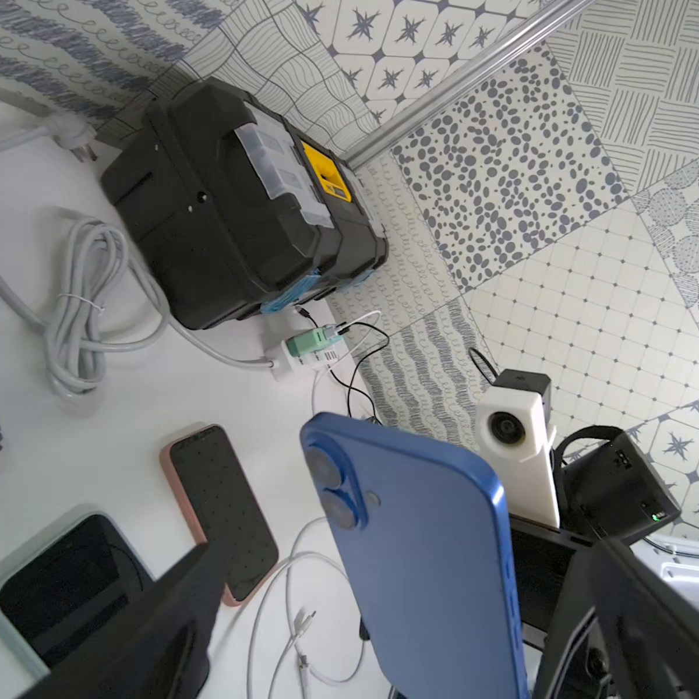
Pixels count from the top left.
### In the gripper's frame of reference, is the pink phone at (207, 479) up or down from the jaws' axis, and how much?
Down 0.171 m.

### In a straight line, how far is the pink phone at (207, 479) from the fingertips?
0.314 m.

